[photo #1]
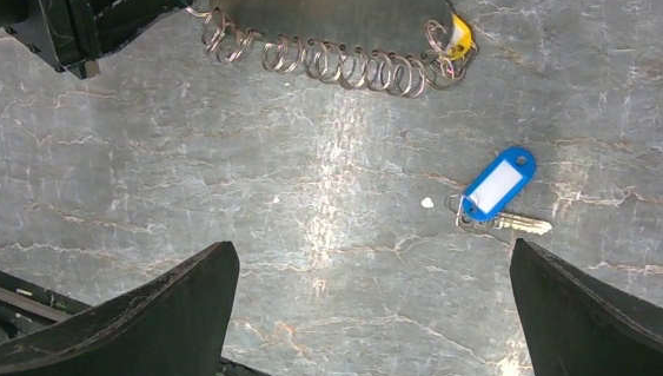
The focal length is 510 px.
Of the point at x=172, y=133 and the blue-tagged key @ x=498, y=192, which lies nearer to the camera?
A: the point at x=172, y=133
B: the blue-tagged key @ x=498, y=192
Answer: B
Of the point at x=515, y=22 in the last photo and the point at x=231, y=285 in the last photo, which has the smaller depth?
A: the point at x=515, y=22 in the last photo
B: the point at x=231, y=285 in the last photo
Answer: B
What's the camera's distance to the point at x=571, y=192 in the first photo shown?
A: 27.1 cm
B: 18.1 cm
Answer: A
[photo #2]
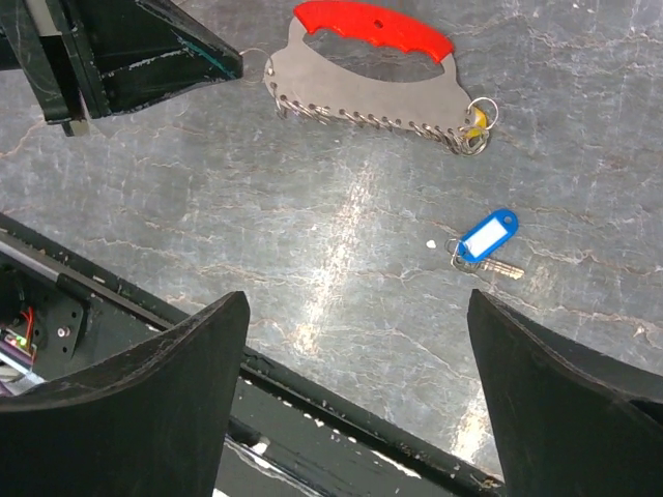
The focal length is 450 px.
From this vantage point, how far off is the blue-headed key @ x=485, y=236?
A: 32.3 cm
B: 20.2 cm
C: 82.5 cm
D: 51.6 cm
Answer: A
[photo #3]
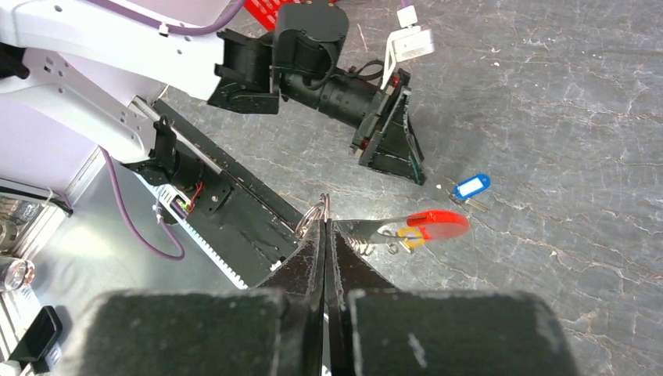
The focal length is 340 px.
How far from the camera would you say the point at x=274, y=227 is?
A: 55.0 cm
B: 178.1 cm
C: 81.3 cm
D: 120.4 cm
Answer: A
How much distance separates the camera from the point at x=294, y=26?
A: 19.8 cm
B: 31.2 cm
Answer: B
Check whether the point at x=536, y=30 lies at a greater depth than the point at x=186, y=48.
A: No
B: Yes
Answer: B
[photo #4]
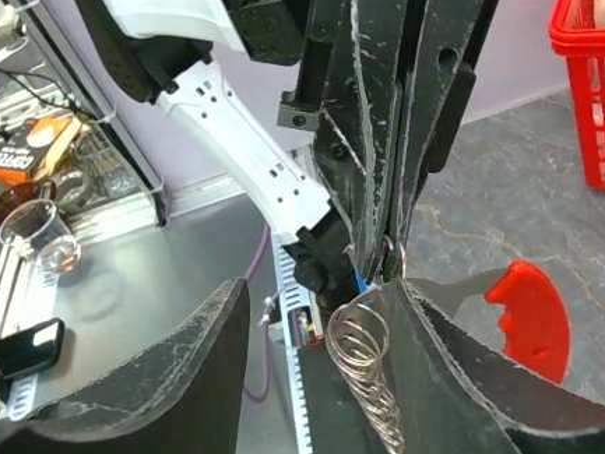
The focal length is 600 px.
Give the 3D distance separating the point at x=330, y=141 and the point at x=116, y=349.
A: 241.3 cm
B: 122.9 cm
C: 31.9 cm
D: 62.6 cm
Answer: D
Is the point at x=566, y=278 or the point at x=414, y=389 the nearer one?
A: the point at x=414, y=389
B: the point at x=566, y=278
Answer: A
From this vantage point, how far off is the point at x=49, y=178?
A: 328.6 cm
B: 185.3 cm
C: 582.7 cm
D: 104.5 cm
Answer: D
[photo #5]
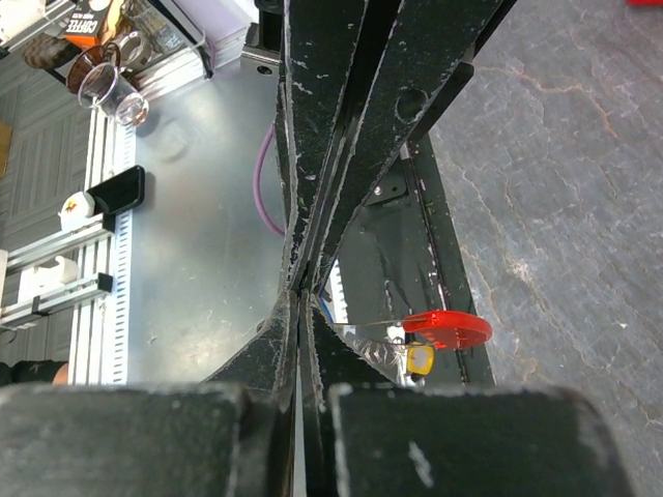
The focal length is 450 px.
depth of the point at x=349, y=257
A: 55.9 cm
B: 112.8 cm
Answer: A
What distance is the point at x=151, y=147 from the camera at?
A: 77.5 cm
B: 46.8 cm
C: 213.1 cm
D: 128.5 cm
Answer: A
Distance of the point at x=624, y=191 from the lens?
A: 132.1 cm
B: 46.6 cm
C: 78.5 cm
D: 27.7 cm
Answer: B
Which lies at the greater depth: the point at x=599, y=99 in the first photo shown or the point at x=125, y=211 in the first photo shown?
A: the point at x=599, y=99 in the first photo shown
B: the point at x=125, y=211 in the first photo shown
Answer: B
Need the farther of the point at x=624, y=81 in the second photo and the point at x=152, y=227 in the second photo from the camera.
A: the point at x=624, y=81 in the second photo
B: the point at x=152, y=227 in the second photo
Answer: B
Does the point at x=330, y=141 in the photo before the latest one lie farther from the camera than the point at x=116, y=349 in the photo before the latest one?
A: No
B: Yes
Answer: A
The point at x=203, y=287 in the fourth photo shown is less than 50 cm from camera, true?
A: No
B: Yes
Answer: A
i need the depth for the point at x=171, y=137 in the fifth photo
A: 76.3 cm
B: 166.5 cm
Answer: A
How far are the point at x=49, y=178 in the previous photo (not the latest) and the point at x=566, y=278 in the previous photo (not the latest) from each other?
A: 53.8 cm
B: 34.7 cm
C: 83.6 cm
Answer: C
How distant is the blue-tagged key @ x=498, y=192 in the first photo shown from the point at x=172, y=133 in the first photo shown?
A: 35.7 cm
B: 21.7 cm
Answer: B
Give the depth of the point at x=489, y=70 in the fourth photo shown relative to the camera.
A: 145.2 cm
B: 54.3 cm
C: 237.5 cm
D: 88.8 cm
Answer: D
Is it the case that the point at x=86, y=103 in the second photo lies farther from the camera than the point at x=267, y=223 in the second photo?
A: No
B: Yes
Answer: A
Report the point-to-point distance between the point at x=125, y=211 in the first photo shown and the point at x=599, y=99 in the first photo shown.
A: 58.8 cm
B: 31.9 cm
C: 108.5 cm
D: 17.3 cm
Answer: B
